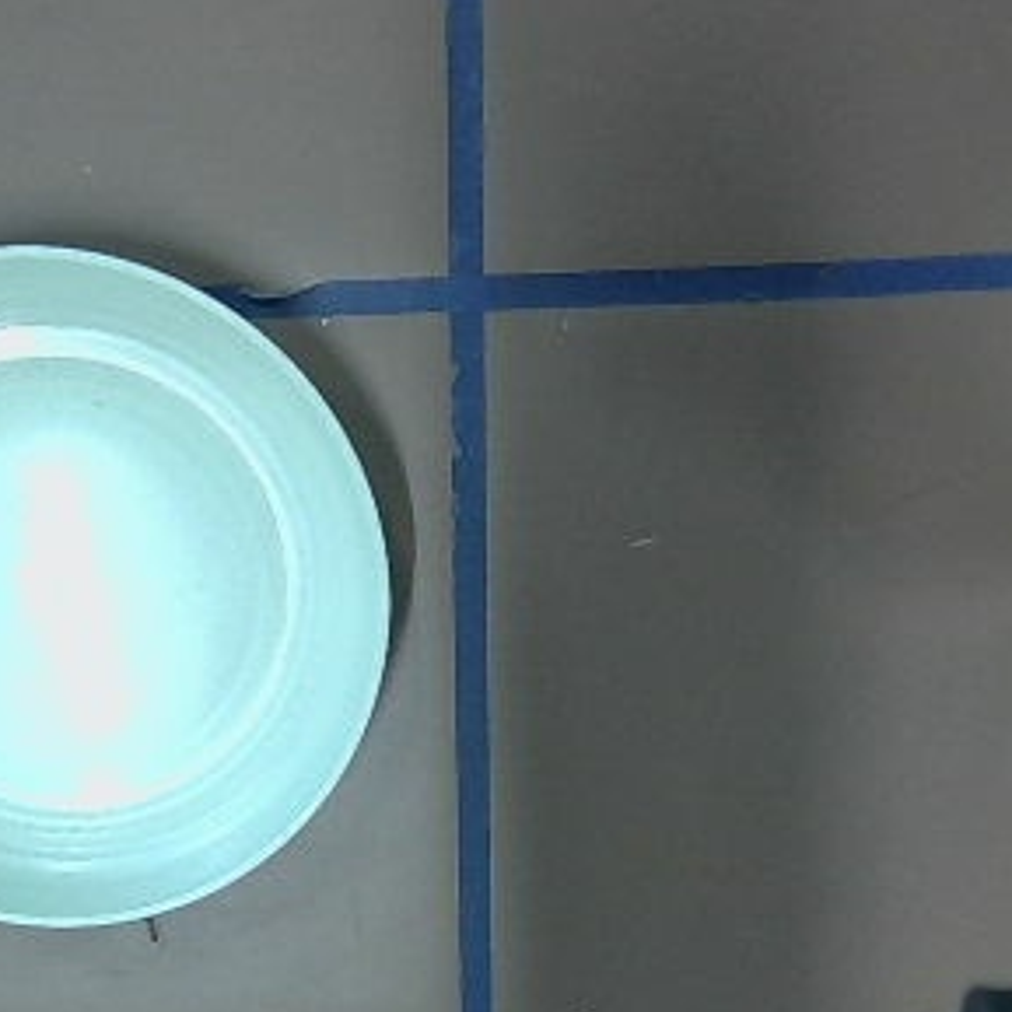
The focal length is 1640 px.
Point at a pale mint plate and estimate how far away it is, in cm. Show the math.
Location: (47, 544)
Edges: (43, 250), (43, 922)
Size in pixels = 922 - 250 = 672 px
Actual size ≈ 19.5 cm
Depth = focal length * actual size / size in pixels = 1640 * 19.5 / 672 = 47.6 cm
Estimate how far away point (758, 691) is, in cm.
48.7
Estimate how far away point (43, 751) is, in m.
0.492
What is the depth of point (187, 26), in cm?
44.5
